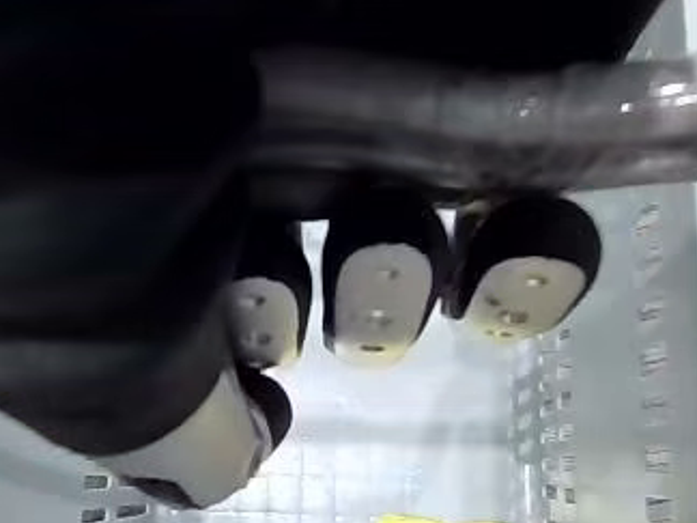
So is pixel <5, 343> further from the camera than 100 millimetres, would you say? No.
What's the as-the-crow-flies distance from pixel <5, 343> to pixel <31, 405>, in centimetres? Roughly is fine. Approx. 1 centimetre.
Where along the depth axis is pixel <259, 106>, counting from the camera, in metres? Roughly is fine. Approx. 0.06 metres.
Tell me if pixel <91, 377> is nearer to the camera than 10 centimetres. Yes.
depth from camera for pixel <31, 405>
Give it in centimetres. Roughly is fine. Approx. 6 centimetres.
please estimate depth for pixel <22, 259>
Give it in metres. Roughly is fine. Approx. 0.05 metres.
